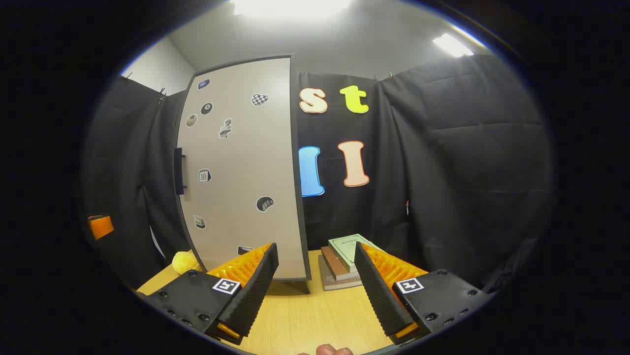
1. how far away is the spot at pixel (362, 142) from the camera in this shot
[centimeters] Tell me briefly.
Close to 103.6 centimeters.
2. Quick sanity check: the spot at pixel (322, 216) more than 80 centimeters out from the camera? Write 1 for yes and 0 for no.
1
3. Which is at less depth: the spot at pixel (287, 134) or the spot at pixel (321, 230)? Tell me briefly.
The spot at pixel (287, 134), it seems.
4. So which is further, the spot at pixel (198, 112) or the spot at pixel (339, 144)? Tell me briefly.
The more distant is the spot at pixel (339, 144).
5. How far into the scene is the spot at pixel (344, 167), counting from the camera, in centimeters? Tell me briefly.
It's 105.5 centimeters away.
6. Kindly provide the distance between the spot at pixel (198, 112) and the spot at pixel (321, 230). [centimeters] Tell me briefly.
Looks like 103.0 centimeters.
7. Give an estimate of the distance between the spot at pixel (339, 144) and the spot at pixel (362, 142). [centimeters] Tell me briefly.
It's about 16.7 centimeters.
